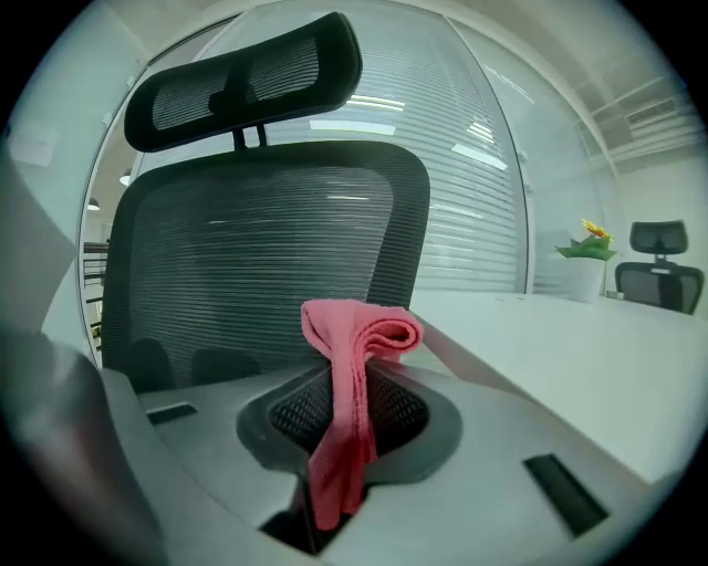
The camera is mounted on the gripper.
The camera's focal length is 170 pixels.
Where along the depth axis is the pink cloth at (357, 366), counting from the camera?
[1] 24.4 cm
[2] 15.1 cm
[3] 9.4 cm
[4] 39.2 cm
3
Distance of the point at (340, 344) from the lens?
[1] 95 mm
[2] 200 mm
1
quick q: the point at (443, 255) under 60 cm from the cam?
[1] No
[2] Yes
2
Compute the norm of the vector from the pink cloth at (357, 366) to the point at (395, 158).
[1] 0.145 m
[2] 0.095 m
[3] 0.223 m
3
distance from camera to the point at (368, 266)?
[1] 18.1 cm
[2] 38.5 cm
1
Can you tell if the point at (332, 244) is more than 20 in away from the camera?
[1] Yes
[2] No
2
